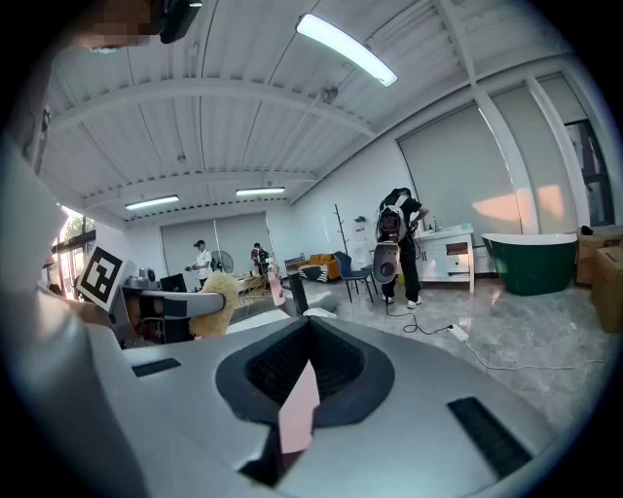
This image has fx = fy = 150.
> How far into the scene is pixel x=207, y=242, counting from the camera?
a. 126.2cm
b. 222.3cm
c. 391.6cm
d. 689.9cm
c.
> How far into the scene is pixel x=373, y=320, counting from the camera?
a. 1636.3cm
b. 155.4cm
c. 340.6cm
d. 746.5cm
b.
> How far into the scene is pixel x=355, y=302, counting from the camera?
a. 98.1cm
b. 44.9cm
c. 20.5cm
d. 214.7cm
d.
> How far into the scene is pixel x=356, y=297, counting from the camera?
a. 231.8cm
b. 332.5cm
a.
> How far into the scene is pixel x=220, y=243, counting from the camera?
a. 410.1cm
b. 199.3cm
a.
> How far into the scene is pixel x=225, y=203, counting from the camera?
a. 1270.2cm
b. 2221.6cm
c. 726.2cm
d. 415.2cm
d.
